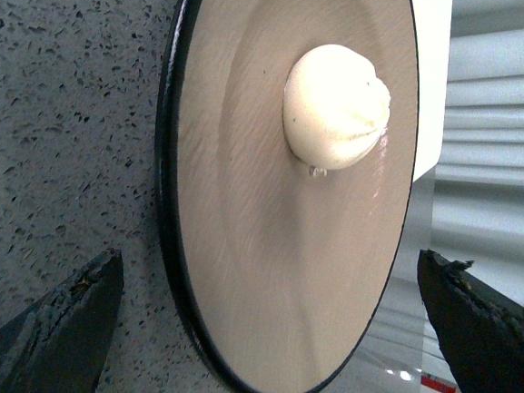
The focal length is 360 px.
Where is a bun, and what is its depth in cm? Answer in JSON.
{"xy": [336, 107], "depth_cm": 14.6}
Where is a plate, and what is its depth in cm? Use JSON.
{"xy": [252, 258], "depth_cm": 15.0}
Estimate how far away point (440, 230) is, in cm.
59.3
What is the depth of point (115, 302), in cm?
9.3
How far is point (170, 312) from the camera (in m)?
0.15
